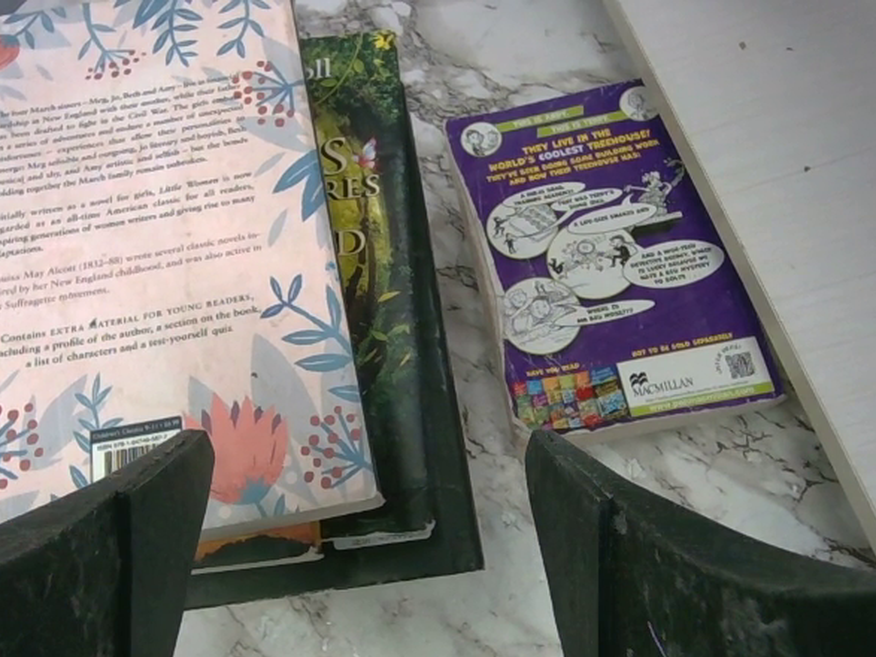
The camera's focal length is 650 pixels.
(1) Give the distance from the end effector fingertips to the floral book located at column 127, row 309. Answer in mm. Digits only.
Solution: 93
(2) Give the distance from the end effector fingertips to the purple book located at column 620, row 306. Answer in mm. Digits only.
Solution: 222
